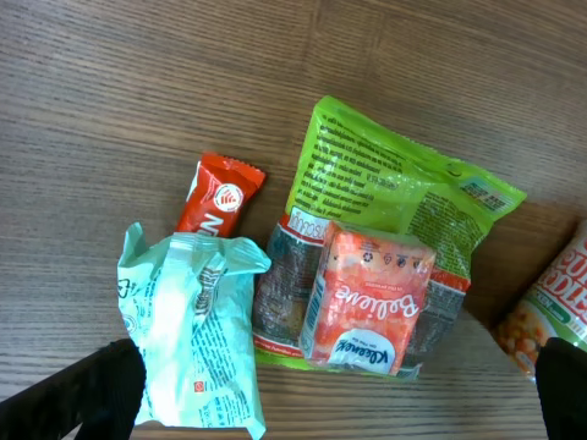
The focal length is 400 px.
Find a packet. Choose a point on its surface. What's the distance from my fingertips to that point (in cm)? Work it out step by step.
Where the fingertips would meet: at (338, 361), depth ≈ 9.5 cm
Packet: at (187, 275), depth ≈ 17.7 cm
Ahead = object depth - fingertip depth = 17.7 - 9.5 = 8.2 cm
Right of the fingertips ≈ -6.8 cm
Down from the fingertips ≈ -0.9 cm
Straight-line distance = √(ahead² + right² + down²) = √(8.2² + (-6.8)² + (-0.9)²) = 10.7 cm
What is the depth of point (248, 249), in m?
0.187
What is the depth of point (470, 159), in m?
0.259
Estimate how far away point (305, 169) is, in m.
0.200
